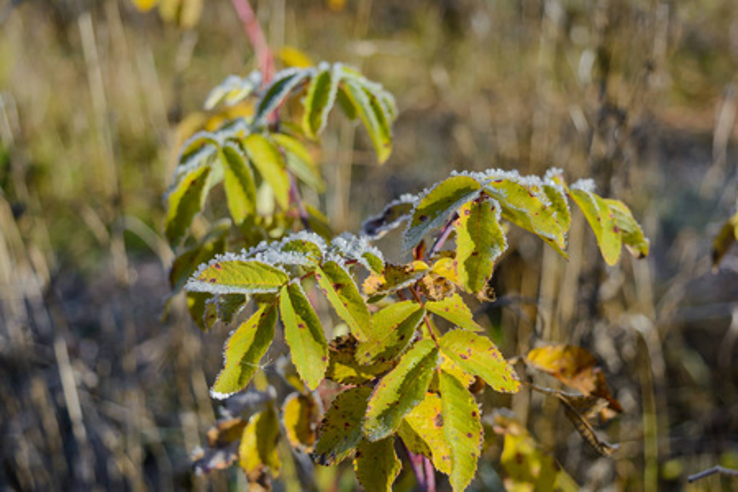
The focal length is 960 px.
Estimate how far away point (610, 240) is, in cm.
31.6
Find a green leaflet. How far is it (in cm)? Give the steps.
Pixel: (304, 335)
Endpoints: (289, 284), (317, 386)
Size in pixels = sqrt((317 - 289)^2 + (386 - 284)^2) = 106 px
Real size ≈ 3.1 cm
Distance from the camera = focal length * real size / size in pixels = 960 * 3.1 / 106 = 28.1 cm
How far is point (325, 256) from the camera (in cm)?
30.4
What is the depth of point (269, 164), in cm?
35.2
